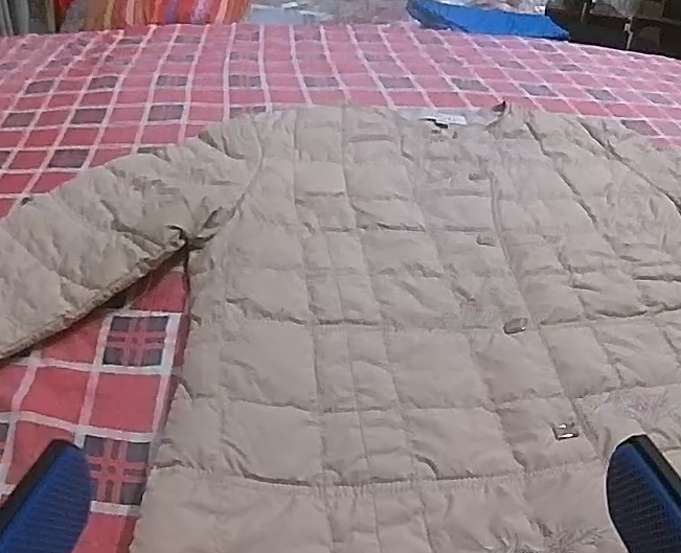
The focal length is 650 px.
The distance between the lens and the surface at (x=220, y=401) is 0.346 m.
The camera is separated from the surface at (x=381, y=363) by 0.385 m.
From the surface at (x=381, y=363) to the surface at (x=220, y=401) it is 0.100 m.
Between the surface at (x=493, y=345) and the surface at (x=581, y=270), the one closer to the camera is the surface at (x=493, y=345).
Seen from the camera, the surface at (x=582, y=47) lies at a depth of 0.989 m.
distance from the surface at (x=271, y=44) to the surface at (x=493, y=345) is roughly 0.667 m
